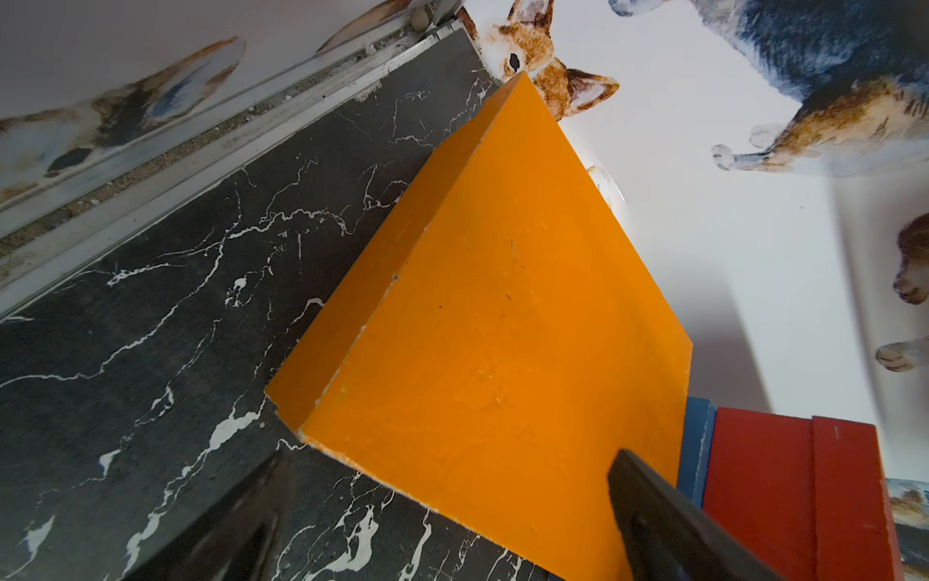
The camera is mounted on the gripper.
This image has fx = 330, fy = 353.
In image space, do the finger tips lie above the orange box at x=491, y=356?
No
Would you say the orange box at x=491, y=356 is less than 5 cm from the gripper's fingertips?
No
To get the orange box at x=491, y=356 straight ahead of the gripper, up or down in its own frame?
Down
